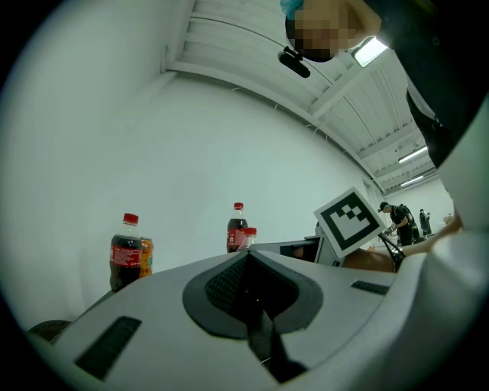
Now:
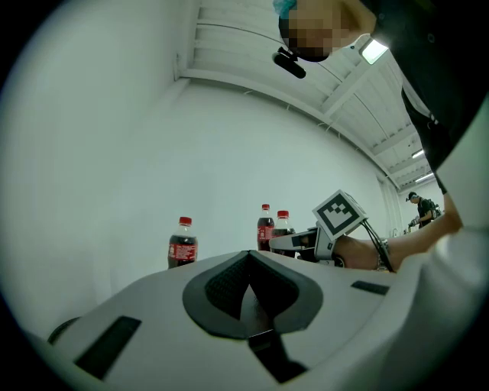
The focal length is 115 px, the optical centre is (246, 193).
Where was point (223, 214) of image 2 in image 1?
[198, 215]
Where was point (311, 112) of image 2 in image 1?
[299, 113]
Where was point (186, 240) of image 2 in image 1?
[130, 242]
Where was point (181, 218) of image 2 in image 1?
[126, 215]
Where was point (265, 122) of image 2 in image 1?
[251, 120]
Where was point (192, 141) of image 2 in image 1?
[170, 135]
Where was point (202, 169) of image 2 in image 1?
[178, 164]
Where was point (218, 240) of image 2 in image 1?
[192, 244]
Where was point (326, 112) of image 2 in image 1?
[314, 114]
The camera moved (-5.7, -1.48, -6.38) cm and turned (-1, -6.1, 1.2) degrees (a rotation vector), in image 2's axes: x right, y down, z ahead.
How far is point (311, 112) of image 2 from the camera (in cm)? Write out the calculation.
In image 1: (299, 113)
Lens distortion: too large to triangulate
Depth ≈ 127.2 cm
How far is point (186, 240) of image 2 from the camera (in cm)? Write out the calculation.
In image 1: (130, 242)
Lens distortion: too large to triangulate
Depth ≈ 22.3 cm
